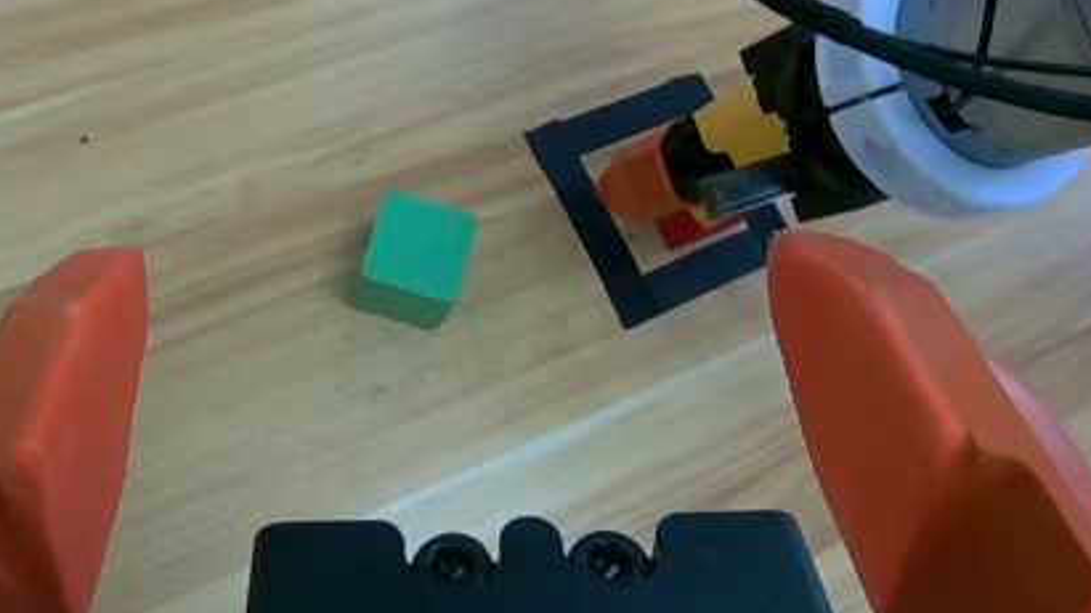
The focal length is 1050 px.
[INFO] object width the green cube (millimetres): 42
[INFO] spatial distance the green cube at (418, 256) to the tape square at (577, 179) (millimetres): 109
